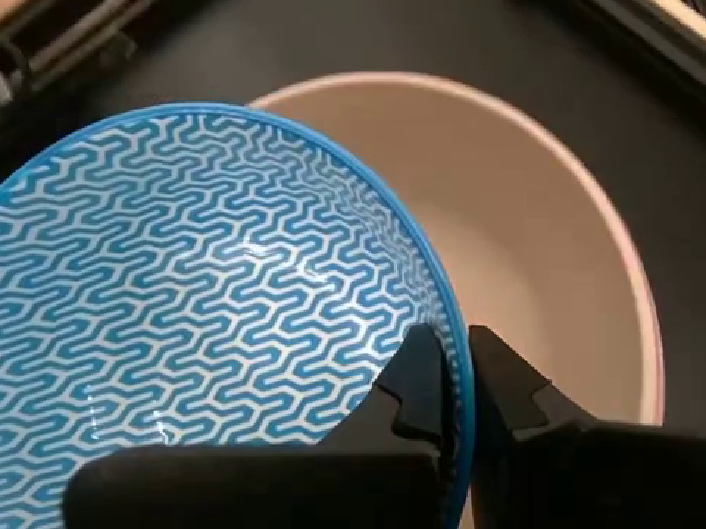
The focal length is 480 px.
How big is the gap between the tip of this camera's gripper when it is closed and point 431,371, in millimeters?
28

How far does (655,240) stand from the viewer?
0.767ft

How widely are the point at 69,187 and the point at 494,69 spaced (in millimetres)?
241

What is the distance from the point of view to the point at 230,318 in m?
0.14

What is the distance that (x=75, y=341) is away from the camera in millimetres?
137

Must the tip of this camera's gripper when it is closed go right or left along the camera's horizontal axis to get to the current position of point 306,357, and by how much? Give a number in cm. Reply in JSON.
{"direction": "left", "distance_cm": 3.1}

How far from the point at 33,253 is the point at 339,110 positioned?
0.351 ft

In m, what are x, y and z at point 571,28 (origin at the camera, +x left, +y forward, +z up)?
(-0.132, 0.278, 0.143)

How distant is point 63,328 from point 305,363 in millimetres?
67

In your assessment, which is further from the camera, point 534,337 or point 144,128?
point 534,337

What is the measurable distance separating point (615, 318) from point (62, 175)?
169 mm

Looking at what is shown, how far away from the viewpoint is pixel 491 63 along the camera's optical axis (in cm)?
28.3

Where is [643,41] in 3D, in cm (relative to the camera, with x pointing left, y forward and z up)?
(-16.7, 26.0, 12.8)

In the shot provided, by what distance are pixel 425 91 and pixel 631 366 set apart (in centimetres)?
11.4

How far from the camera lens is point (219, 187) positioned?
0.14m

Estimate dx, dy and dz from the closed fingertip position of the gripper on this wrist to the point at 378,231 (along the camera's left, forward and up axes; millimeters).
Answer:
(11, 16, 28)

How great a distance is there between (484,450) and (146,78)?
1.089ft

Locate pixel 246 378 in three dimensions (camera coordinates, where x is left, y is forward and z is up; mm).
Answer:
(30, 136, -32)

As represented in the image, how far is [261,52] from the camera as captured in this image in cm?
32.1

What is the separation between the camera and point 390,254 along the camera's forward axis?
0.411 ft

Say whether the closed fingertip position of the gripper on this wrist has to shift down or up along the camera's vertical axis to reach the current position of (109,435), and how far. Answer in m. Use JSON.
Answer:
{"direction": "down", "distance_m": 0.028}

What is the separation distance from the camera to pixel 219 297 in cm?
14.1

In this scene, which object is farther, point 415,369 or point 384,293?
point 384,293

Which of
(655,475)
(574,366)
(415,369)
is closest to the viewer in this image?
(655,475)

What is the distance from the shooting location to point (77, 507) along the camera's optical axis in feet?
0.12

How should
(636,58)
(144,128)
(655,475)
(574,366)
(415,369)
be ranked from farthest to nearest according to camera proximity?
(636,58)
(574,366)
(144,128)
(415,369)
(655,475)

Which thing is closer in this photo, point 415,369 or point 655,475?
point 655,475
